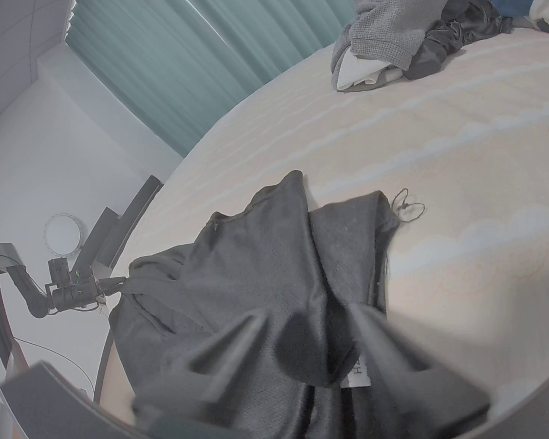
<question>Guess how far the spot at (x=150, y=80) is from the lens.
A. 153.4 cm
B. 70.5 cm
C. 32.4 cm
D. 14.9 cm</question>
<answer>A</answer>
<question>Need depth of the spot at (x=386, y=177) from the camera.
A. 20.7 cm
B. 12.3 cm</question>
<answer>B</answer>
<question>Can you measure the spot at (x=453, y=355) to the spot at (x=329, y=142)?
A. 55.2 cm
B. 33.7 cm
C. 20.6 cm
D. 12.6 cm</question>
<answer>C</answer>
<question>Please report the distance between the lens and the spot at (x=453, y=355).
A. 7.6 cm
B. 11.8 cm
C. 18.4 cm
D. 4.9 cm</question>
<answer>D</answer>
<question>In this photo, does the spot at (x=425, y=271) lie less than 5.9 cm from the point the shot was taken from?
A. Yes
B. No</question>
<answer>B</answer>
